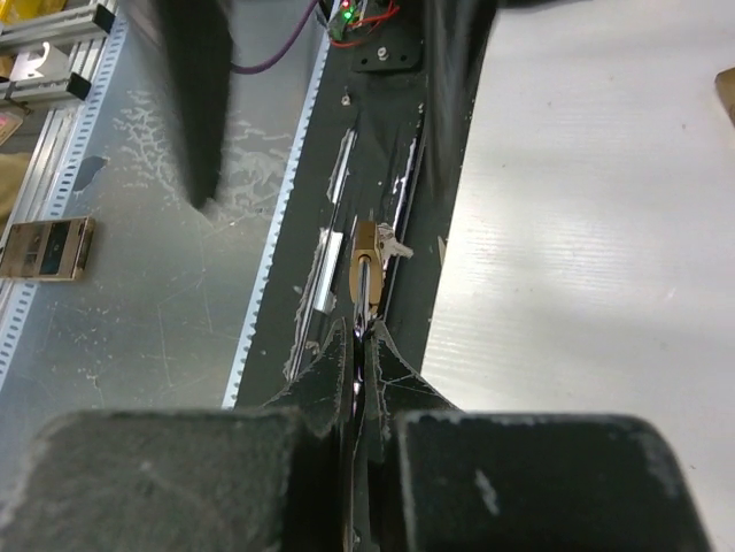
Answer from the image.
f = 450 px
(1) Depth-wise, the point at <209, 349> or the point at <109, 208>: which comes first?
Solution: point at <209, 349>
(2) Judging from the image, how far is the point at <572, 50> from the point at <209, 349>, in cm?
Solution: 39.9
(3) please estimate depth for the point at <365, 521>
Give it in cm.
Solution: 7.5
